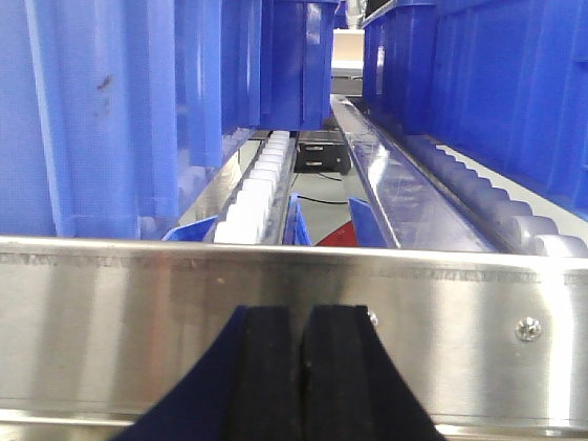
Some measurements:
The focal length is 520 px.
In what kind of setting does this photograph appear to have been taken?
An industrial conveyor or roller track

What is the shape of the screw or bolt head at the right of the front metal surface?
Round

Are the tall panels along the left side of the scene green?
No, they are blue.

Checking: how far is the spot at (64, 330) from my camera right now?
0.201 m

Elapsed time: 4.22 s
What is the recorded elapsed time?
4.22 s

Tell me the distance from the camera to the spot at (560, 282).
0.201 m

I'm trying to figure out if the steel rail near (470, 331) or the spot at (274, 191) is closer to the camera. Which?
The steel rail near (470, 331)

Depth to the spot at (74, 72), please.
0.208 m

